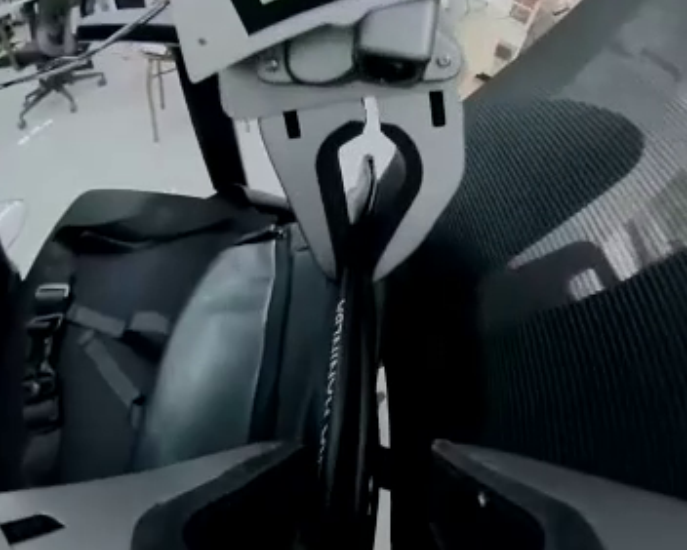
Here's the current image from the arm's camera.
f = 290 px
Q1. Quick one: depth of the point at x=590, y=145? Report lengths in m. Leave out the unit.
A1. 0.152

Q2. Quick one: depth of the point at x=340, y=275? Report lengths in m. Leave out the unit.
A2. 0.165

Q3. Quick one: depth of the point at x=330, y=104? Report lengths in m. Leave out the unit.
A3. 0.117

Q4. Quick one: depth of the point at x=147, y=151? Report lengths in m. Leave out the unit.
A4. 1.194

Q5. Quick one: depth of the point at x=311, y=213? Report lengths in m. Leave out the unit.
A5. 0.149

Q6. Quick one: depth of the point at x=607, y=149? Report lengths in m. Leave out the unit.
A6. 0.141

